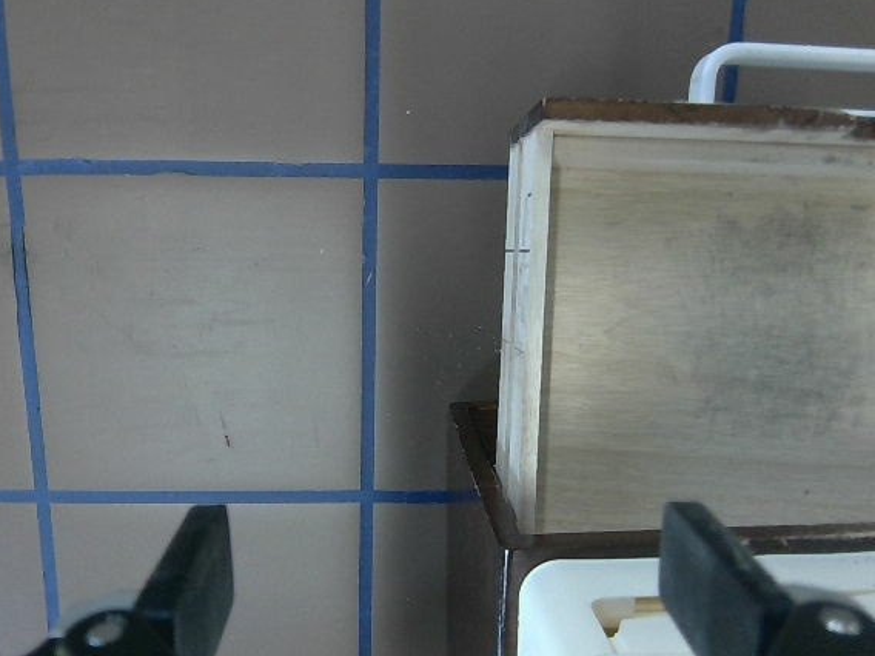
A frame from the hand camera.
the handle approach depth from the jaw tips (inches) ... 8
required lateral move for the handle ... right
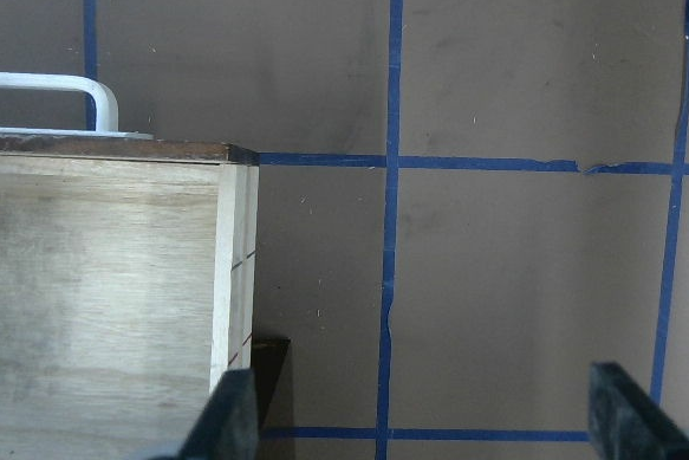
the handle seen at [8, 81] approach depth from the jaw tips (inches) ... 6
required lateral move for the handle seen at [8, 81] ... left
